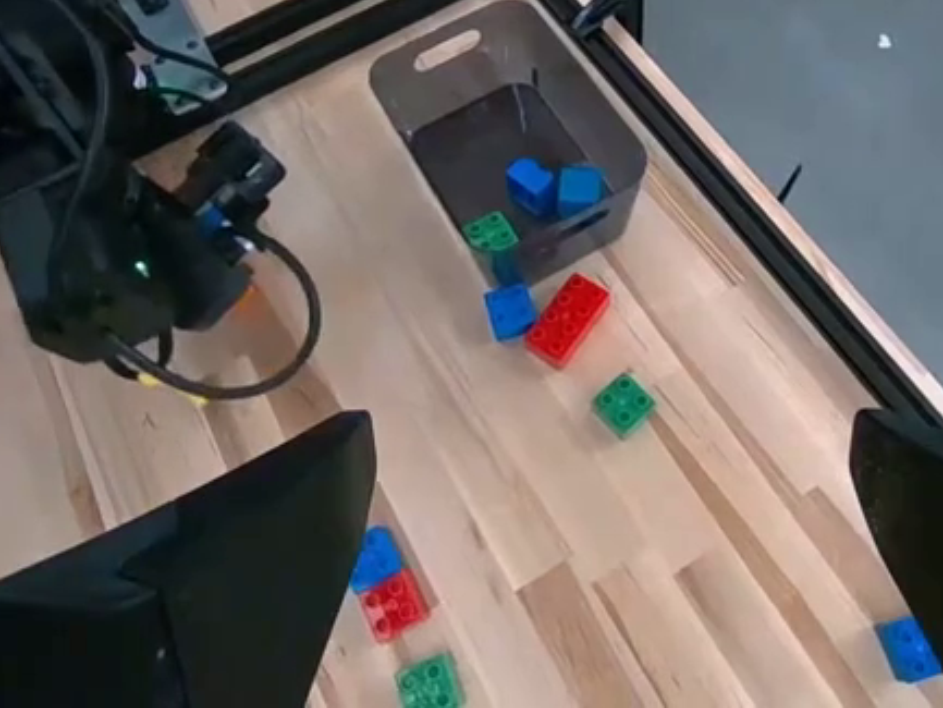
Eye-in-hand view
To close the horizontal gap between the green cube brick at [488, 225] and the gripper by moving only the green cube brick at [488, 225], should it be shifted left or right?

Right.

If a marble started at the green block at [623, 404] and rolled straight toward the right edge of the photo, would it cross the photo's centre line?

No.

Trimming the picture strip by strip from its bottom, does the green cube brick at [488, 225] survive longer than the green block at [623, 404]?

Yes.

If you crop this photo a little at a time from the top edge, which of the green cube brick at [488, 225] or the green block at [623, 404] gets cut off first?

The green cube brick.

